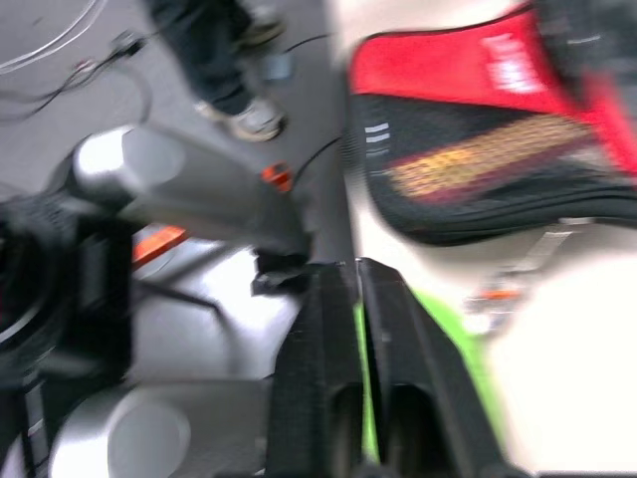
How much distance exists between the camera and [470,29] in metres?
0.216

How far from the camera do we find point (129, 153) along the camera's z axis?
0.345 meters

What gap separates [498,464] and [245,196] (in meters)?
0.439

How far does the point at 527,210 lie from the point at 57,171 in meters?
0.367

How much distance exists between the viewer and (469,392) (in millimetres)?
62

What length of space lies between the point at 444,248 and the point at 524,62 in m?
0.111

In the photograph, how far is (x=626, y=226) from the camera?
178 mm

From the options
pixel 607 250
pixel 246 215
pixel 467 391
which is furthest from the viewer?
pixel 246 215

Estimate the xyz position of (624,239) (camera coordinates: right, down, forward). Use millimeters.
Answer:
(142, 0, 177)

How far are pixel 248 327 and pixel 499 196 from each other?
909 mm

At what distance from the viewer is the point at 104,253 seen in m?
0.335

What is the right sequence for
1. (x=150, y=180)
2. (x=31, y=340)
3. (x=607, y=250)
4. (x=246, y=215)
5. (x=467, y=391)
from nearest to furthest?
(x=467, y=391)
(x=607, y=250)
(x=31, y=340)
(x=150, y=180)
(x=246, y=215)

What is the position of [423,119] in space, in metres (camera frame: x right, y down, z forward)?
(0.056, -0.061, 0.200)

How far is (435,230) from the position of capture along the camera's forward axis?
0.613 ft

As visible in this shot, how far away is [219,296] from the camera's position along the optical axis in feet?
3.433

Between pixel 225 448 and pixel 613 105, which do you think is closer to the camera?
pixel 613 105

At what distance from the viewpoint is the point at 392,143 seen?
198mm

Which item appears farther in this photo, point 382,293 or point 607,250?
point 607,250

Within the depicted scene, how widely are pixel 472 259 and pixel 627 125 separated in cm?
9.9

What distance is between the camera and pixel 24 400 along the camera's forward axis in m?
0.263

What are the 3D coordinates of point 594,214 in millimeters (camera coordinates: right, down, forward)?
(129, -11, 178)

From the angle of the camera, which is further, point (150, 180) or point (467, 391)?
point (150, 180)
